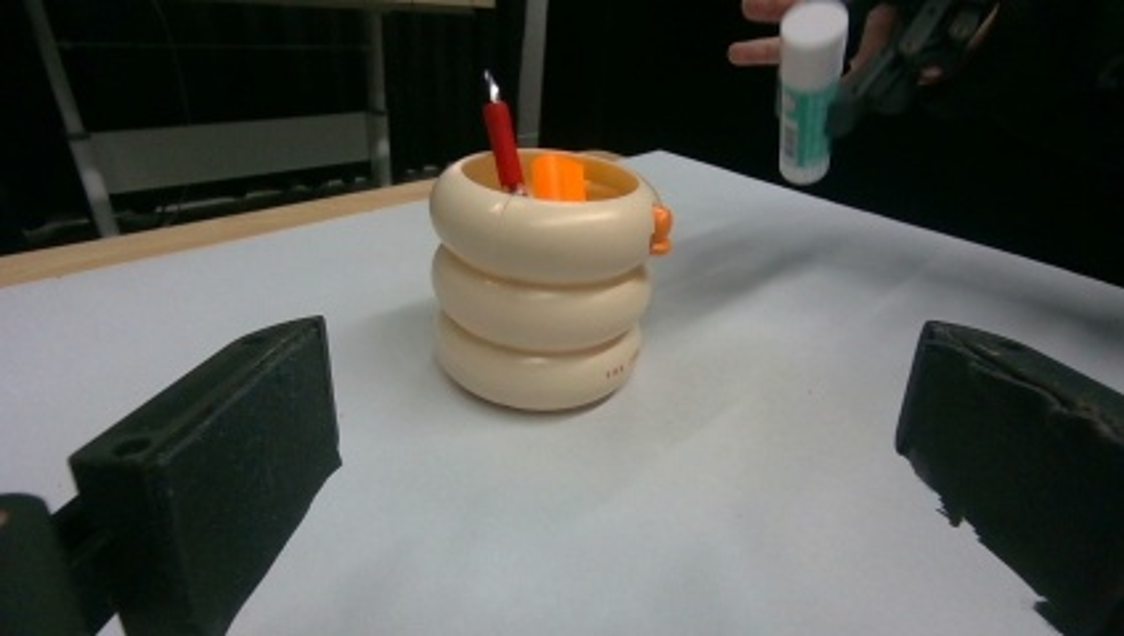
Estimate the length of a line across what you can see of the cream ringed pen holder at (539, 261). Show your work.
Real size ≈ 9.5 cm
Opposite edges: (433, 282), (648, 282)
Apparent size = 648 - 433 = 215 px
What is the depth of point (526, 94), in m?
2.55
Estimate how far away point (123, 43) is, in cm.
138.9
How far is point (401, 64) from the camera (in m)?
2.19
